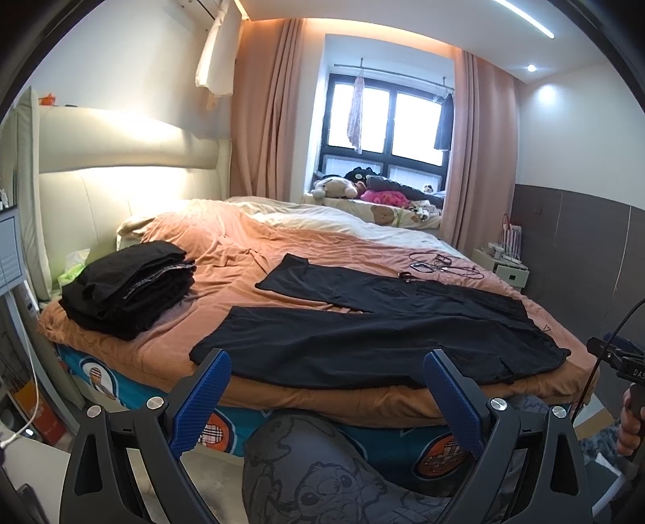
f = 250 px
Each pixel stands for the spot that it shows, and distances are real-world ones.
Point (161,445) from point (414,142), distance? 3001 mm
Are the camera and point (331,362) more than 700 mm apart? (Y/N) N
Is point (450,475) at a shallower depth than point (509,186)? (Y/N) Y
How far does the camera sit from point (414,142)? 2367 mm
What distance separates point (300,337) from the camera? 463 mm
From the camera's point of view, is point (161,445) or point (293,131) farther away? point (293,131)
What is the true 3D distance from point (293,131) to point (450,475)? 2169 mm
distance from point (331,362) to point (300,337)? 88 mm
